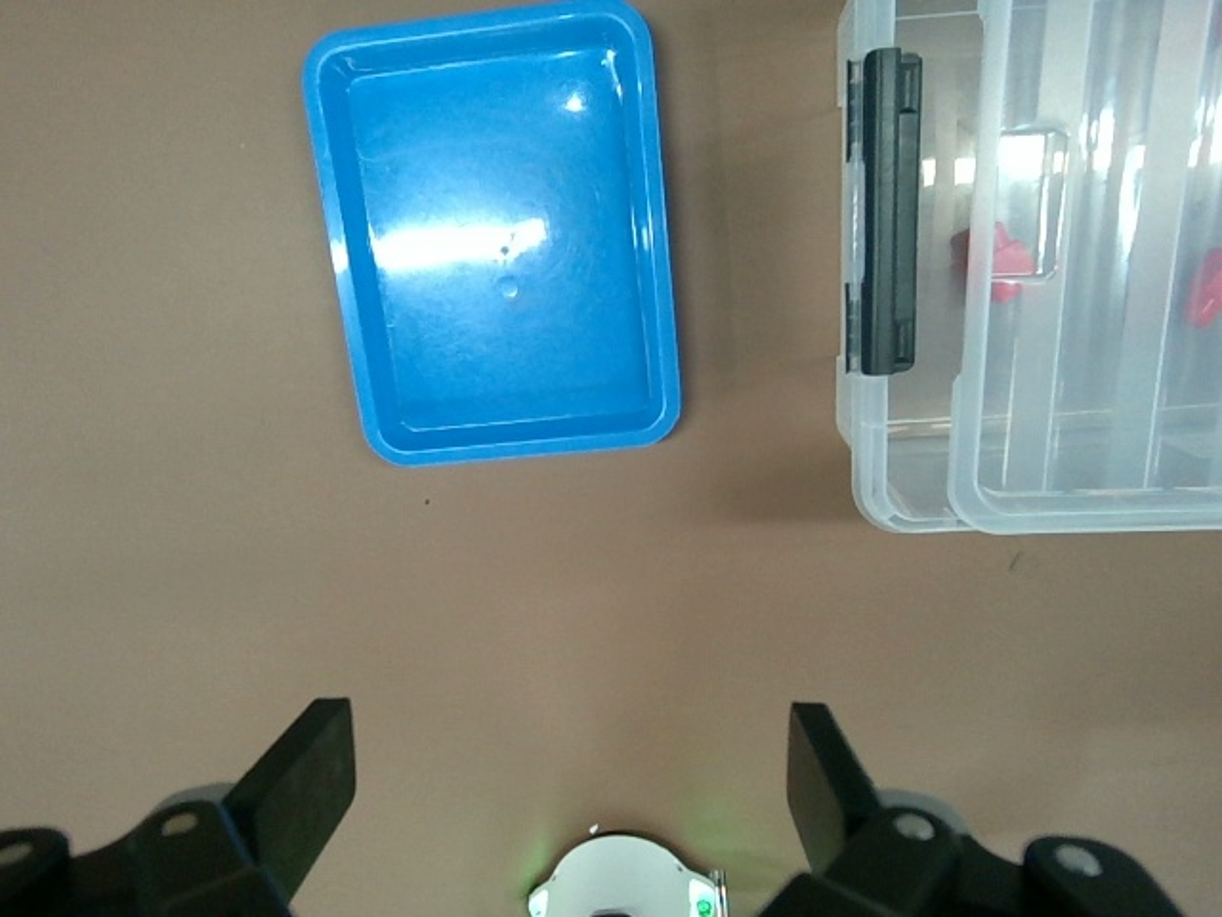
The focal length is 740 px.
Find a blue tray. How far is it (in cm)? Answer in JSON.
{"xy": [489, 151], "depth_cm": 58.2}
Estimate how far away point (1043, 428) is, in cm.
61.6
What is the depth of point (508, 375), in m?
0.625
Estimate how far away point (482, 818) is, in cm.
73.6
